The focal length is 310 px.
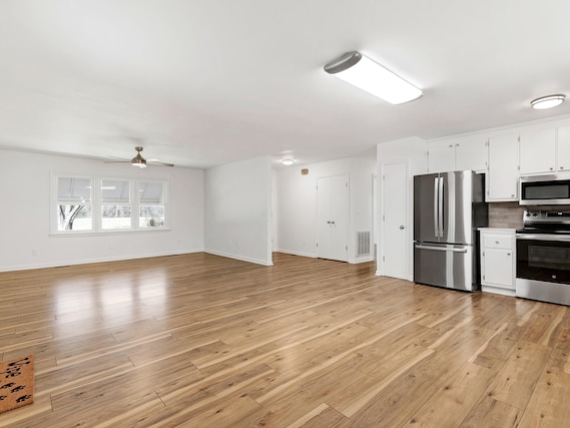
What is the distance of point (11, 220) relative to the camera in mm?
6419

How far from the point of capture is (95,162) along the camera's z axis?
7.45 m

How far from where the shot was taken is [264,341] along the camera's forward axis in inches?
114

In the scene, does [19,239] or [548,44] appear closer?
[548,44]

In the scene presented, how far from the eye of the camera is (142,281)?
5.42 m

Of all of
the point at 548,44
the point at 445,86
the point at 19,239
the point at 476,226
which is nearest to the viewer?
the point at 548,44

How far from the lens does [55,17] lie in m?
1.97

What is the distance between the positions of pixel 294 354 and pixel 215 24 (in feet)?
8.55

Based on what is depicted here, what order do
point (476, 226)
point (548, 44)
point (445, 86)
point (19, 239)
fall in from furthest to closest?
point (19, 239)
point (476, 226)
point (445, 86)
point (548, 44)

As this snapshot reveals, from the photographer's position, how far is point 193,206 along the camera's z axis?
9227 mm

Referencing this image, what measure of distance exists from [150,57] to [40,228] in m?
6.27

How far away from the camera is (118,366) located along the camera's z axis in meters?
2.43

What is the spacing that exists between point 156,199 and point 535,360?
842 cm

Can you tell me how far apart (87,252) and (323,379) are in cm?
716

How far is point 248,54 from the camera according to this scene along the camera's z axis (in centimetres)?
249

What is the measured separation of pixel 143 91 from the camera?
127 inches

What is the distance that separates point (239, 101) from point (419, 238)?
11.9ft

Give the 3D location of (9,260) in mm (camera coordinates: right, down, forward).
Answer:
(-5760, 964, 6380)

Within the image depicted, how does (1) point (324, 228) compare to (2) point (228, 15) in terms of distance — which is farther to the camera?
(1) point (324, 228)

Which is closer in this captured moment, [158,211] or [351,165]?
[351,165]

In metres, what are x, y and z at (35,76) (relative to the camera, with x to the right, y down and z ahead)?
(-2.32, -1.27, 2.83)

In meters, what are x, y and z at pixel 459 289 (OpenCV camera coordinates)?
(2.66, 1.15, 4.73)

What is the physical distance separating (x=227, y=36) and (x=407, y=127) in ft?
10.9
